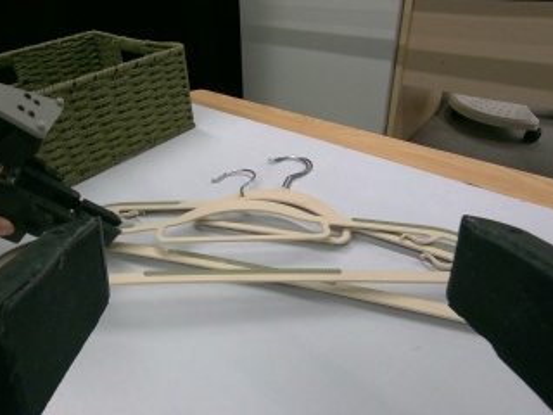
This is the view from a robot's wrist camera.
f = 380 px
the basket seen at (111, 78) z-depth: 44.1 cm
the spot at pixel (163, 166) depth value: 47.8 cm
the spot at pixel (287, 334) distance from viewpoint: 27.4 cm
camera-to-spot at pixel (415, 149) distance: 52.5 cm
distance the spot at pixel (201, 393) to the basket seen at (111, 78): 37.5 cm
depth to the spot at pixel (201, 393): 23.9 cm
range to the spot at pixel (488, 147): 169.3 cm
